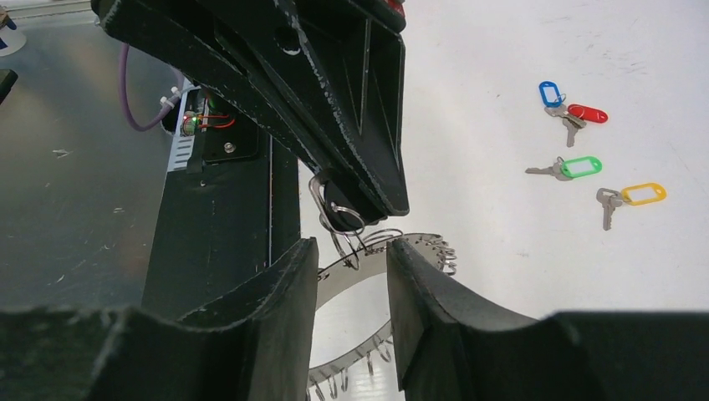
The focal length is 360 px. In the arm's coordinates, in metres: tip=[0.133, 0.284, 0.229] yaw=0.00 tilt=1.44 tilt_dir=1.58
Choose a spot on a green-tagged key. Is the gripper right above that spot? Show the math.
Green-tagged key: pixel (584, 166)
Spot straight below the gripper: (351, 246)
Offset right in the picture ~ 0.257 m
Offset up in the picture ~ 0.195 m
Picture right, in the arm's axes = (cos(yaw), sin(yaw)) = (cos(0.00), sin(0.00)) = (1.000, 0.000)
Picture up, in the arm's axes = (-sin(yaw), cos(yaw)) = (0.000, 1.000)
Move = offset right * picture right + offset up * picture up = 0.257 * (1.000, 0.000) + 0.195 * (0.000, 1.000) = (0.257, 0.195) m
New position = tip + move = (0.133, 0.284) + (0.257, 0.195) = (0.390, 0.479) m
Distance to move = sqrt(0.257**2 + 0.195**2) = 0.323 m
Lined up (within 0.02 m)? 0.323 >= 0.02, so no
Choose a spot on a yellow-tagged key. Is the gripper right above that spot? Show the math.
Yellow-tagged key: pixel (643, 194)
Spot straight below the gripper: (351, 246)
Offset right in the picture ~ 0.309 m
Offset up in the picture ~ 0.156 m
Picture right, in the arm's axes = (cos(yaw), sin(yaw)) = (cos(0.00), sin(0.00)) = (1.000, 0.000)
Picture up, in the arm's axes = (-sin(yaw), cos(yaw)) = (0.000, 1.000)
Move = offset right * picture right + offset up * picture up = 0.309 * (1.000, 0.000) + 0.156 * (0.000, 1.000) = (0.309, 0.156) m
New position = tip + move = (0.133, 0.284) + (0.309, 0.156) = (0.442, 0.440) m
Distance to move = sqrt(0.309**2 + 0.156**2) = 0.346 m
Lined up (within 0.02 m)? 0.346 >= 0.02, so no
